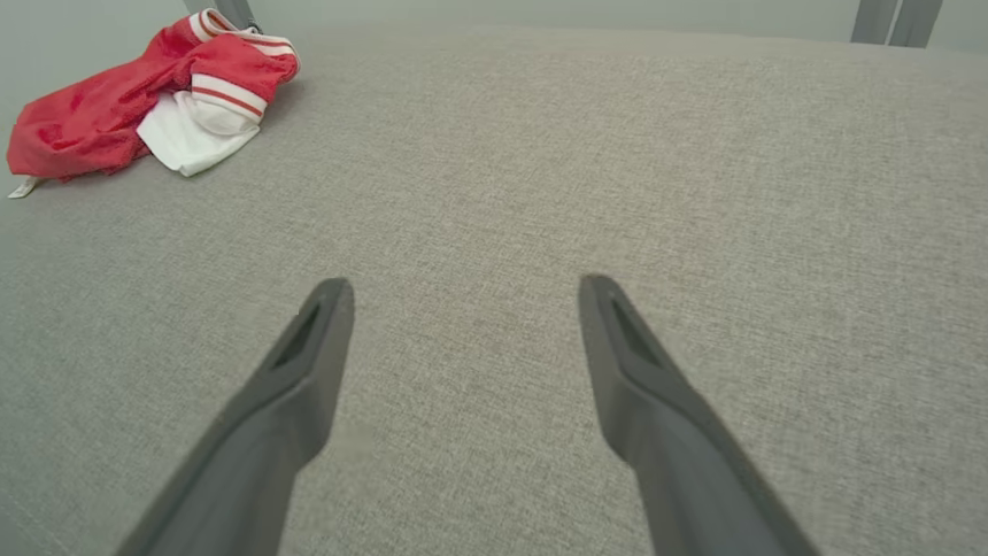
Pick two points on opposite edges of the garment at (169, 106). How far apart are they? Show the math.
Actual span ≈ 21.0 cm
Edges: (41, 177), (287, 41)
Span in pixels = √((287 − 41)² + (177 − 41)²) = 281 px
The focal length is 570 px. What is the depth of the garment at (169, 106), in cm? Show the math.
Depth = focal length × actual span ÷ span in pixels = 570 × 21.0 ÷ 281 = 42.6 cm
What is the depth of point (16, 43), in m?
0.72
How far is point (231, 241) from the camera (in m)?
0.32
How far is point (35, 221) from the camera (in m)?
0.40
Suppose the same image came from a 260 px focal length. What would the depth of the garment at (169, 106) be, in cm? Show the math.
Depth = focal length × actual span ÷ span in pixels = 260 × 21.0 ÷ 281 = 19.4 cm
